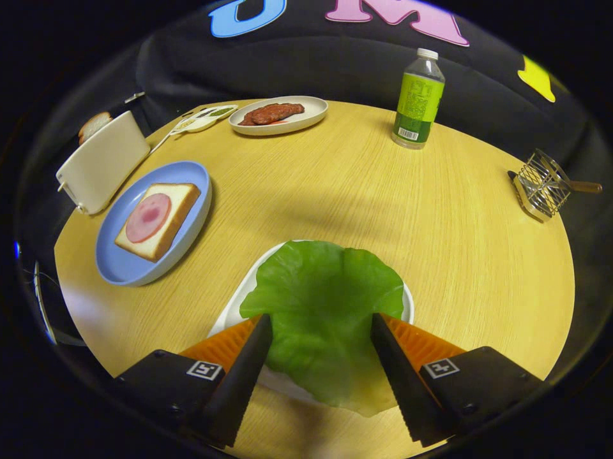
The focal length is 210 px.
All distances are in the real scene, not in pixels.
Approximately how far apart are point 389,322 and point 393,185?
18.8 centimetres

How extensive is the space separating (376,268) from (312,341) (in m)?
0.081

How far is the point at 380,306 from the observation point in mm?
138

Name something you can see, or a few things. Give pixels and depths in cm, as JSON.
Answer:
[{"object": "leafy greens", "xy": [319, 299], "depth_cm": 14.7}, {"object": "round wooden table", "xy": [357, 191], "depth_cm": 23.5}]

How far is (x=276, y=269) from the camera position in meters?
0.165

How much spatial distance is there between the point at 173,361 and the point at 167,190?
0.240 meters

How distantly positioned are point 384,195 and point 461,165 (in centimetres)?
18.1

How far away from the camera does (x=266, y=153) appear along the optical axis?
29.9 centimetres

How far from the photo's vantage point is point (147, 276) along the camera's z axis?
157 millimetres

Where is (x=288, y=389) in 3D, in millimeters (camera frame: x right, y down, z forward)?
(-17, 135, 110)

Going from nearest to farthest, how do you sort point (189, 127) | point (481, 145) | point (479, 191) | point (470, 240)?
point (470, 240) → point (479, 191) → point (481, 145) → point (189, 127)

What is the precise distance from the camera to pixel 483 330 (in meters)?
0.123

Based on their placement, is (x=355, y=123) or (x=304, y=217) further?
(x=355, y=123)

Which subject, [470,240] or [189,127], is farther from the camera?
[189,127]

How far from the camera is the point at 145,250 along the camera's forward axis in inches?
6.87

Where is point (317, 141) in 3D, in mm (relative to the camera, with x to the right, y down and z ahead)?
(14, -163, 310)

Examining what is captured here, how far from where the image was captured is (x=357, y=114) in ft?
1.243

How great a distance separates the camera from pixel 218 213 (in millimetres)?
233
